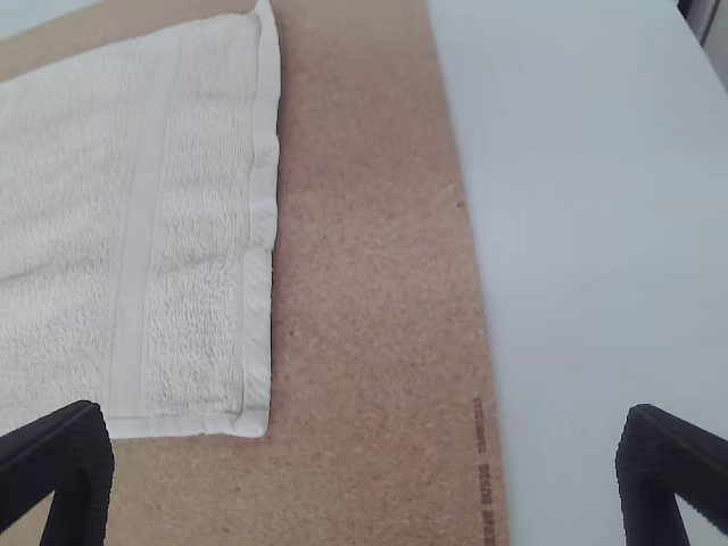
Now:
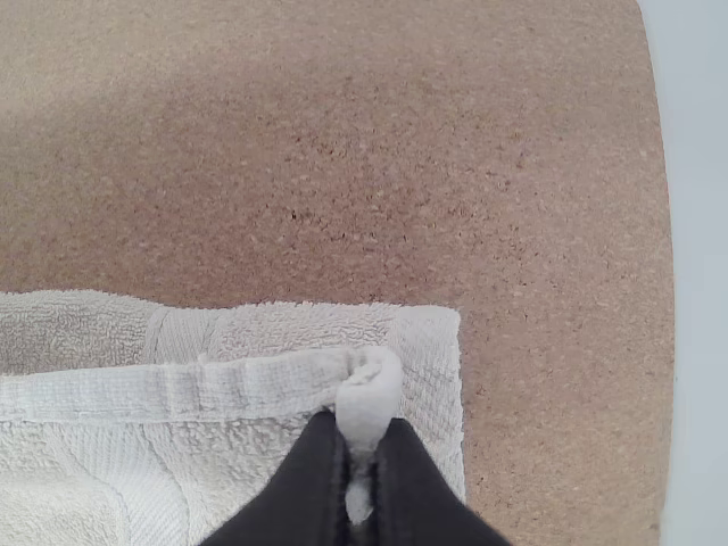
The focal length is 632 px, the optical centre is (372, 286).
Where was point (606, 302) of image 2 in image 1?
[396, 81]
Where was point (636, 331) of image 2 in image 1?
[419, 92]
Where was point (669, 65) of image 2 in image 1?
out of view
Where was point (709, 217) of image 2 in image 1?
[469, 32]
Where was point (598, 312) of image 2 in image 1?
[391, 86]
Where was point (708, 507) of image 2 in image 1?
[511, 190]
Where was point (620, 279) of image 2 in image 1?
[404, 69]
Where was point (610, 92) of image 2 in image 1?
out of view
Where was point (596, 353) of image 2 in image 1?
[392, 106]
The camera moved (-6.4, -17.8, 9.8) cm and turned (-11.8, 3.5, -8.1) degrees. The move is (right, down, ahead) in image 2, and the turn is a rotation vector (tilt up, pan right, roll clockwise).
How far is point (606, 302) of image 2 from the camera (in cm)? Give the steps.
Match in image 1: (396, 81)
Lens distortion: too large to triangulate
Estimated depth ≈ 19.5 cm
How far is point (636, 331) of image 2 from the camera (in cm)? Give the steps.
Match in image 1: (419, 92)
Lens distortion: too large to triangulate
Estimated depth ≈ 19.4 cm
